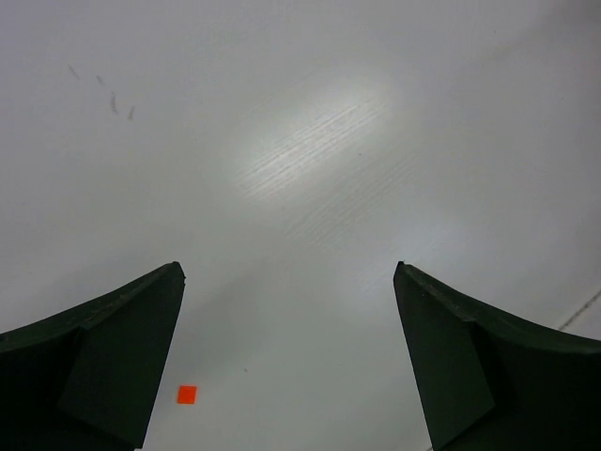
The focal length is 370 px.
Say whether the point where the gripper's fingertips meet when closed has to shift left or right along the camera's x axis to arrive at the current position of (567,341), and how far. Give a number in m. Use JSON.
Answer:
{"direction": "right", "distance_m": 0.057}

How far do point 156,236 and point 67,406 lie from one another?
0.890 ft

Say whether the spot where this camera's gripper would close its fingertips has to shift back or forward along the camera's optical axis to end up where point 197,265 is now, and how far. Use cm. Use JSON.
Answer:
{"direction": "forward", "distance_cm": 19.4}

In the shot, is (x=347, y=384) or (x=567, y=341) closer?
(x=567, y=341)

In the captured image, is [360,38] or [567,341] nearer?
[567,341]

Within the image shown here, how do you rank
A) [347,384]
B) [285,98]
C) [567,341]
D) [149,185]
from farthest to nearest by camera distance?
[347,384] > [285,98] > [149,185] > [567,341]

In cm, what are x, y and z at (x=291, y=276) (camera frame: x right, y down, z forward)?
(-1.2, 5.0, 36.5)

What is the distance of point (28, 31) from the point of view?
30.4cm

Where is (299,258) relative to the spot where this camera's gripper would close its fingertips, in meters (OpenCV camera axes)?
(0.002, 0.014, 0.217)

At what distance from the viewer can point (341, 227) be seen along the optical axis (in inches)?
14.78

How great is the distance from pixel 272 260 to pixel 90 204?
17.0 cm

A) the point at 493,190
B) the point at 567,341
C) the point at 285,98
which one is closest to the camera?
the point at 567,341

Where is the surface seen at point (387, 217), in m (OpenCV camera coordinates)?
(0.088, -0.009, 0.387)

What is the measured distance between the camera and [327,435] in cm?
37.9

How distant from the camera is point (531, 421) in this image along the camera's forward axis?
64mm

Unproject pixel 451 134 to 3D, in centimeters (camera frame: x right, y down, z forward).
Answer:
(16.2, -10.0, 40.3)

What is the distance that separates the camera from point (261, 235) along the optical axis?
0.356 metres

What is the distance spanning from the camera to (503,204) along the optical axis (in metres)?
0.422

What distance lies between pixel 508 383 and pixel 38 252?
359 millimetres

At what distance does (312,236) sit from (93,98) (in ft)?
0.763

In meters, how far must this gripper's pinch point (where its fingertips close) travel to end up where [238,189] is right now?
0.215

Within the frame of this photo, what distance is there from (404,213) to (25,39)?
1.237 feet

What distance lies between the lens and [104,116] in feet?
1.050

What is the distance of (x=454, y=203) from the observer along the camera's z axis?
406 mm

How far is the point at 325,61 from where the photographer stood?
0.367 meters

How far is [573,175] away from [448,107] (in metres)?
0.189

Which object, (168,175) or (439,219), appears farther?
(439,219)
